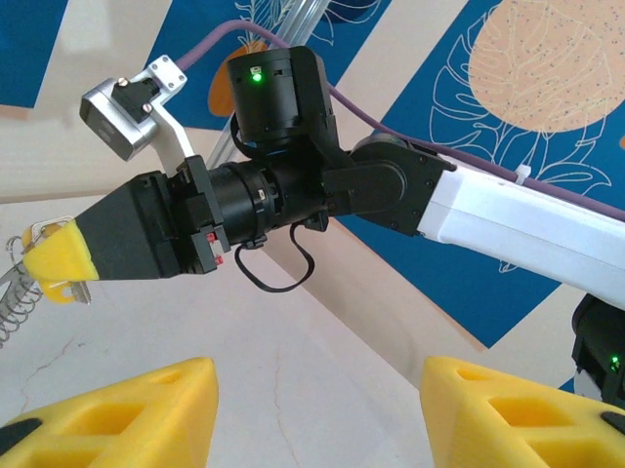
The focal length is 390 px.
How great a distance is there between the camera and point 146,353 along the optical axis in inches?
16.97

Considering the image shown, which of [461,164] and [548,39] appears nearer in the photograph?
[461,164]

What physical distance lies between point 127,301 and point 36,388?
145 millimetres

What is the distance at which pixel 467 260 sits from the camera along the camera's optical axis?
2.259 ft

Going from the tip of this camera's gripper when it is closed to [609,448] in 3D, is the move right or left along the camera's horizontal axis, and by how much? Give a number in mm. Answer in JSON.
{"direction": "right", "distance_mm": 42}

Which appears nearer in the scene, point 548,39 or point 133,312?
point 133,312

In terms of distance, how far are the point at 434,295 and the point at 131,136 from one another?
61.8 cm

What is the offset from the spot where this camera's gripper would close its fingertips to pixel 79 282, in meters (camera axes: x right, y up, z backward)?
(-0.135, 0.007, -0.124)

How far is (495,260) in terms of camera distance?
67.0 centimetres

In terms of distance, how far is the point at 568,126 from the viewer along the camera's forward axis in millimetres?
599

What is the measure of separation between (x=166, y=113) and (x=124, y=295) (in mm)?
318

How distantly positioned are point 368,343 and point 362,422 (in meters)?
0.246

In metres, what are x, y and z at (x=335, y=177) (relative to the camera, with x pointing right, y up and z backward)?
(0.015, 0.037, -0.254)

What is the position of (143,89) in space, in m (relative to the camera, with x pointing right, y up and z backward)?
(-0.103, 0.087, -0.230)

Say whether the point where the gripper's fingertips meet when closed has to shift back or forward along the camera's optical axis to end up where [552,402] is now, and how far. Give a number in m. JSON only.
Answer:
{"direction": "back", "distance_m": 0.026}

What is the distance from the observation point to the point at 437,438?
0.084 metres

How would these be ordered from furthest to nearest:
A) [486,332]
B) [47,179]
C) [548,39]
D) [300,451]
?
[486,332] → [548,39] → [47,179] → [300,451]

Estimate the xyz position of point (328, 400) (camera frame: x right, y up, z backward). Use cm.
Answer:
(2.2, -23.5, -53.9)

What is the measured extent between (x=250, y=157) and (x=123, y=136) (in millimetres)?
89

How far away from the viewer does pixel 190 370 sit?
3.27 inches

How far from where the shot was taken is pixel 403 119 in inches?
27.18

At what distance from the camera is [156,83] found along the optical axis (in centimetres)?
23.5

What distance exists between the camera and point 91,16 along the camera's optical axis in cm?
43.1

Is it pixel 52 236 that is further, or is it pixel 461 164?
pixel 461 164

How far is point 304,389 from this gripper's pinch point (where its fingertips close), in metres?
0.473

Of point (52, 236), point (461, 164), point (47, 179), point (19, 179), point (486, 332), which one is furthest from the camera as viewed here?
point (486, 332)

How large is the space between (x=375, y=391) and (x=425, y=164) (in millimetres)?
473
